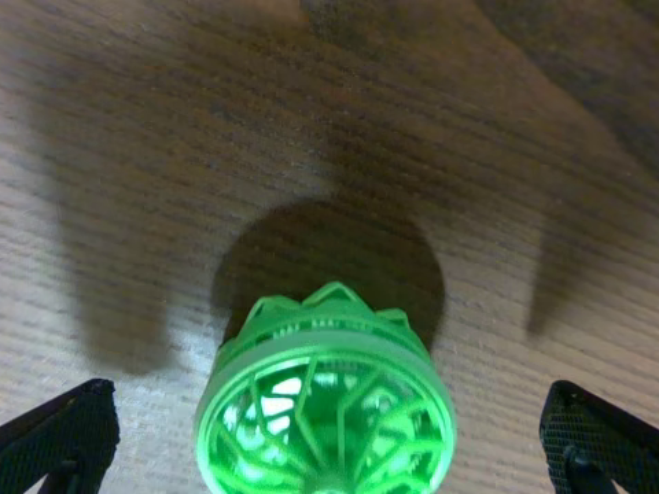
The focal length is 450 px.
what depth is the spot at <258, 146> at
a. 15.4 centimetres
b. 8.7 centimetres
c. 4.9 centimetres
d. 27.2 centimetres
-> b. 8.7 centimetres
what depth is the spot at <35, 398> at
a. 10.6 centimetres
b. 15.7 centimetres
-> a. 10.6 centimetres
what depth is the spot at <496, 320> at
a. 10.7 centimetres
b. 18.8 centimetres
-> a. 10.7 centimetres
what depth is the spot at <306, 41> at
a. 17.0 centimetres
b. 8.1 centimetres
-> b. 8.1 centimetres
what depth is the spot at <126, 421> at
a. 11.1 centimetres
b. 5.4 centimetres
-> a. 11.1 centimetres
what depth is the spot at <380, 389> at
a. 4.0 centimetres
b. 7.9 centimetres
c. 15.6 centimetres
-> b. 7.9 centimetres
